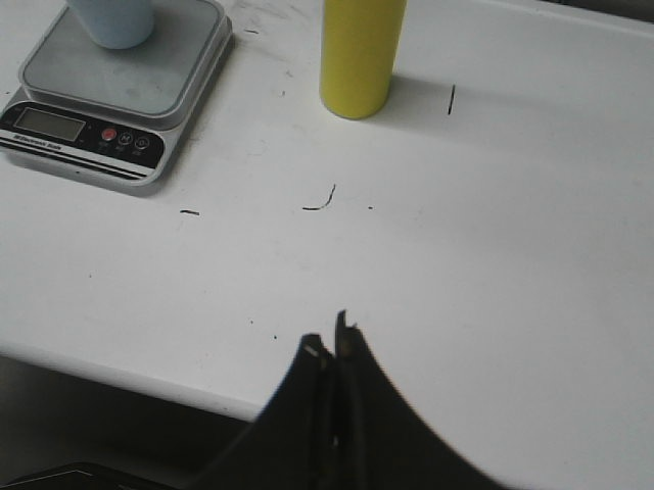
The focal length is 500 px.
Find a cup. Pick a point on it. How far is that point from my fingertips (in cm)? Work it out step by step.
Where the fingertips would meet: pixel (336, 371), depth: about 11.7 cm
Cup: pixel (119, 25), depth: about 40.9 cm
Ahead = object depth - fingertip depth = 40.9 - 11.7 = 29.2 cm
Right of the fingertips: about -16.8 cm
Down from the fingertips: about -20.0 cm
Distance = sqrt(ahead^2 + right^2 + down^2) = sqrt(29.2^2 + (-16.8)^2 + (-20.0)^2) = 39.2 cm
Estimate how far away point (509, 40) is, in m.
0.520
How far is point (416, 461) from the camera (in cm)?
6.6
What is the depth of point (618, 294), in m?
0.392
